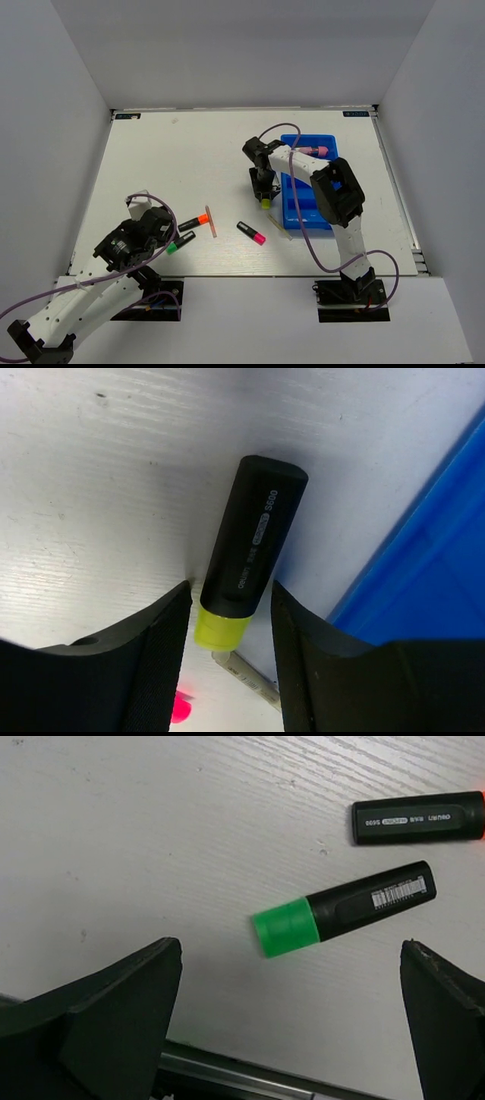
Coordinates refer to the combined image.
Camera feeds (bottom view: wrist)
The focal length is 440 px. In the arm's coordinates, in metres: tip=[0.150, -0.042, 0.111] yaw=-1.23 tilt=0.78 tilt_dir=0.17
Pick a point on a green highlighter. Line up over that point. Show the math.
Green highlighter: pixel (347, 906)
Where the gripper would land: (267, 910)
Gap right in the image ≈ 0.044 m
Gap up in the image ≈ 0.002 m
Image right, in the arm's axes = (cos(yaw), sin(yaw)) = (cos(-1.23), sin(-1.23)) = (0.334, -0.942)
Image up, in the arm's axes = (-sin(yaw), cos(yaw)) = (0.942, 0.334)
Move = gap right · image right + gap up · image up = 0.044 · (0.334, -0.942) + 0.002 · (0.942, 0.334) = (0.017, -0.041) m
Target = tip + move = (0.150, -0.042) + (0.017, -0.041) = (0.167, -0.083) m
Distance to move = √(0.017² + (-0.041)²) = 0.044 m
Lined up already (within 0.02 m)? 0.044 ≥ 0.02, so no
